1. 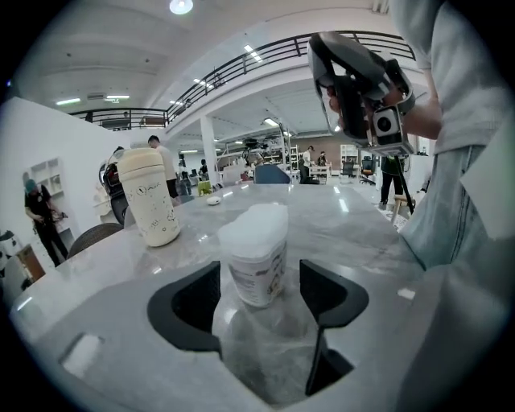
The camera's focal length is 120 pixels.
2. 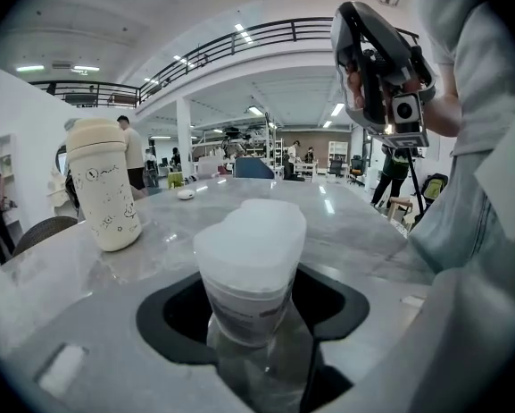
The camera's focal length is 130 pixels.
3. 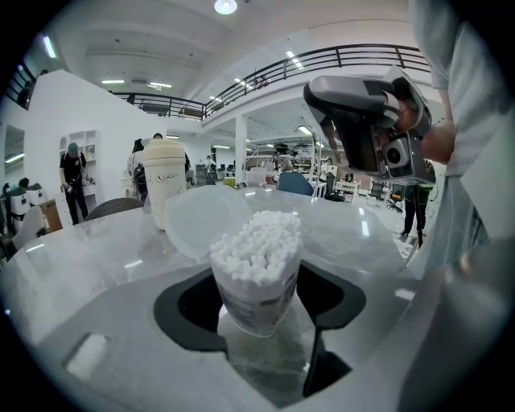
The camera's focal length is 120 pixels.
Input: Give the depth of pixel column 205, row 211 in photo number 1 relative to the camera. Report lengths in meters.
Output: ~0.369 meters
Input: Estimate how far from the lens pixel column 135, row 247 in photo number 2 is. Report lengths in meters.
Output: ~0.157 meters
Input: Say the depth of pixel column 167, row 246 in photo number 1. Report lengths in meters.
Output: ~0.198 meters
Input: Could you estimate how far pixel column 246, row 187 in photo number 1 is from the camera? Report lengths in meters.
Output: ~0.646 meters
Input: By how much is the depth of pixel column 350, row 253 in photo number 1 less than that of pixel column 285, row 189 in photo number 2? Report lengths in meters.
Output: 0.305 meters
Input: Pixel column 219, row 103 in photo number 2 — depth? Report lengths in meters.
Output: ~3.527 meters
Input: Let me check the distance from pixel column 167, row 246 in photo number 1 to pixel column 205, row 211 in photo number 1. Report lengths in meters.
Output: ~0.181 meters
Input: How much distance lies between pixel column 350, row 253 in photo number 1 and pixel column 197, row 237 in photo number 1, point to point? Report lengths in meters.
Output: ~0.270 meters
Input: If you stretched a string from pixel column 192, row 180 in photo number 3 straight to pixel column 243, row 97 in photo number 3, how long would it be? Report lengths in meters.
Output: ~2.602 meters
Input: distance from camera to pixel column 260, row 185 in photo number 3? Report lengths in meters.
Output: ~2.457 meters
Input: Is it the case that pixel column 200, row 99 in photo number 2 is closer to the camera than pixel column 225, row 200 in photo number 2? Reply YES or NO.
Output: NO
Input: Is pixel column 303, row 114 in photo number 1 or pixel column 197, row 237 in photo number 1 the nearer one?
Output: Pixel column 197, row 237 in photo number 1
